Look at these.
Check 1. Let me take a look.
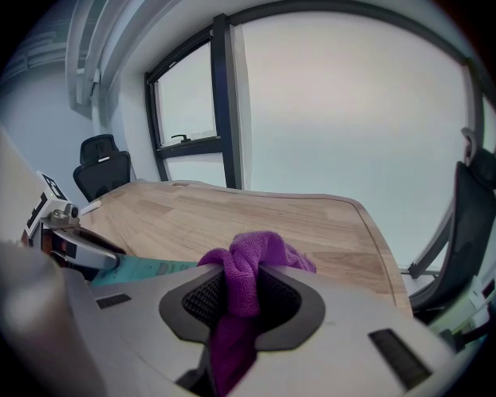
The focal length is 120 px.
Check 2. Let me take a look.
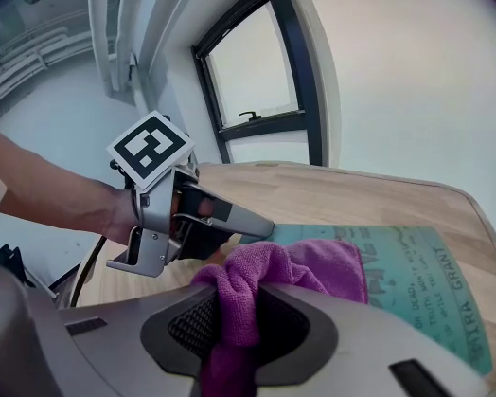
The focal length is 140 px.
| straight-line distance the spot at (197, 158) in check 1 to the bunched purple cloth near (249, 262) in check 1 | 97.7cm |
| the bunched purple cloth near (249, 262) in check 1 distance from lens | 8.7cm |
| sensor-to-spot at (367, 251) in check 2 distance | 11.3cm |
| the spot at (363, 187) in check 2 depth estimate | 27.8cm |
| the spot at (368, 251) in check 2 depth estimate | 11.3cm |
